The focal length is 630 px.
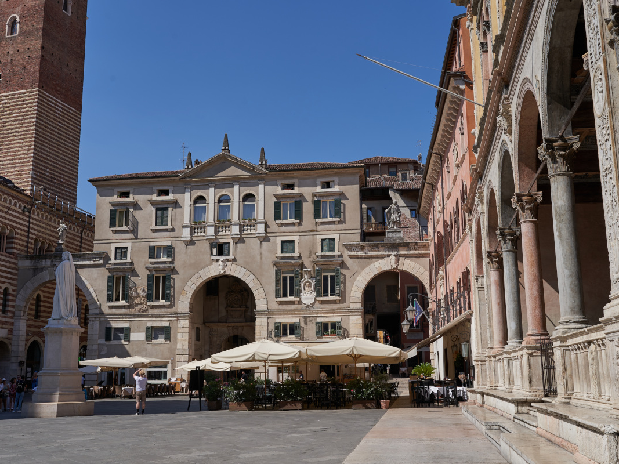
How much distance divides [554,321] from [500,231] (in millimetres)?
2915

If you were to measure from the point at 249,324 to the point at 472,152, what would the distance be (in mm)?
27331

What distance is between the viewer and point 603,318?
19.2 ft

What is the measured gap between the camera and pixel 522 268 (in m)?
15.8

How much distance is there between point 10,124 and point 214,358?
35.3 meters

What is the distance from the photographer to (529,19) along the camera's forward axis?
30.8ft

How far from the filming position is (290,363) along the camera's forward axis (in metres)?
26.5

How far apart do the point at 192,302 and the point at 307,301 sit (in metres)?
7.66

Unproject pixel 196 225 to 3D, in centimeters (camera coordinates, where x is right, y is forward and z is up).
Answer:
(-730, 4076, 43)

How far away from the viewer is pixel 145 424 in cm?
1612

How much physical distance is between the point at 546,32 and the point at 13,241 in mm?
40467

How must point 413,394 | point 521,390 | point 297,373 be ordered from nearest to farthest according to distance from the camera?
point 521,390 → point 413,394 → point 297,373

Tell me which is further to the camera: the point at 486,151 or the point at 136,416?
the point at 136,416

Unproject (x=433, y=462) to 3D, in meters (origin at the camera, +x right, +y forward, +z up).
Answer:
(1.58, 8.03, -2.94)

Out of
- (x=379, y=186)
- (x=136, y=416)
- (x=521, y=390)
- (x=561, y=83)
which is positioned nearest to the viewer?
(x=561, y=83)

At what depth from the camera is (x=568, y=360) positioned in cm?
801

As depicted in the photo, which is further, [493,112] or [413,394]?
[413,394]

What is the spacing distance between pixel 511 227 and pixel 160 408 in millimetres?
16297

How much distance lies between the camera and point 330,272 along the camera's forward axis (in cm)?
3914

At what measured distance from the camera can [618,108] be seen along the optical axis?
5.82 metres

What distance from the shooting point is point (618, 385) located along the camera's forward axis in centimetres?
568

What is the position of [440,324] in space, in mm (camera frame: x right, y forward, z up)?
(6535, 31584, -4634)

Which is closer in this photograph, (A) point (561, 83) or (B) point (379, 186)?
(A) point (561, 83)
